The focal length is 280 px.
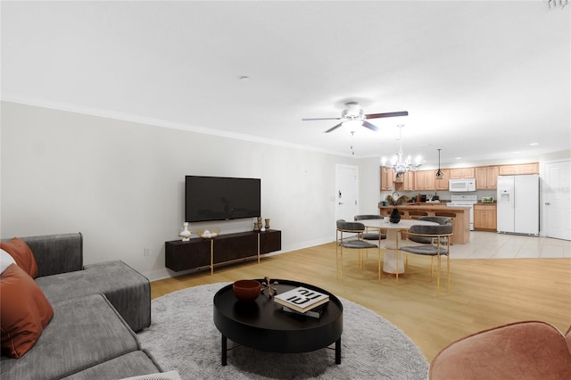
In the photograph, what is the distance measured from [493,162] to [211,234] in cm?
916

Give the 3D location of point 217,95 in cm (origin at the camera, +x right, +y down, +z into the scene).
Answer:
(-79, -109, 324)

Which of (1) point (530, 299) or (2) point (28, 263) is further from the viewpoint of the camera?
(1) point (530, 299)

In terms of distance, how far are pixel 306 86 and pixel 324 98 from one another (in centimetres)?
41

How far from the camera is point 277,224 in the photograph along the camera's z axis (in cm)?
603

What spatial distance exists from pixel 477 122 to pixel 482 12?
3265 millimetres

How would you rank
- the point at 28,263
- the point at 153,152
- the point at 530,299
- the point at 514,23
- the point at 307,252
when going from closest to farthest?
the point at 514,23, the point at 28,263, the point at 530,299, the point at 153,152, the point at 307,252

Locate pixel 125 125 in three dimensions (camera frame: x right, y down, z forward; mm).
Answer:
(-2250, -909, 3941)

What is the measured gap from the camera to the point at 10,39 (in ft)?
6.82

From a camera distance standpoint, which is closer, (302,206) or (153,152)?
(153,152)

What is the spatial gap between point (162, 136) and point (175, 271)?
81.9 inches

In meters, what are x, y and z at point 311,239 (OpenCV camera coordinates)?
(0.64, 1.20, 6.82)

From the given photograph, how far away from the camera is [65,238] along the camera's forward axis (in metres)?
2.97

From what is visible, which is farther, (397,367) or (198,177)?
(198,177)

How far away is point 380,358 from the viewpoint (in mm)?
2145

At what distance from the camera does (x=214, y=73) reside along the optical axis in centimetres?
265

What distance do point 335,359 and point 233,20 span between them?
2.53 metres

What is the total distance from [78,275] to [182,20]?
2489 millimetres

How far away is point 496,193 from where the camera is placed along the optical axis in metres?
9.04

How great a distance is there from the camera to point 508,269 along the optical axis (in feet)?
15.3

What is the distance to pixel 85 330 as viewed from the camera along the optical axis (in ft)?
5.46

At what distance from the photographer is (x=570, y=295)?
3.50 metres

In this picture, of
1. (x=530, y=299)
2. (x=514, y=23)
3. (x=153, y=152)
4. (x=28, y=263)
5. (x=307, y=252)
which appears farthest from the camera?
(x=307, y=252)
